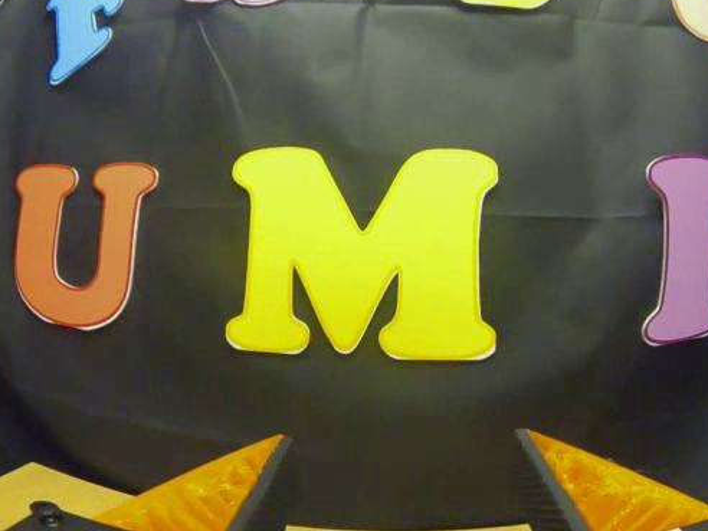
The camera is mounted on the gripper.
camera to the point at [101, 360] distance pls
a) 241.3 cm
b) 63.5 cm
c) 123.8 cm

b

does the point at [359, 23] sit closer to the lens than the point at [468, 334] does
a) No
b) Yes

a

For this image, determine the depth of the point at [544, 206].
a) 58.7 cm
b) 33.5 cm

a

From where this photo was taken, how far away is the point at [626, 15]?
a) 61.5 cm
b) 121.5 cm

a

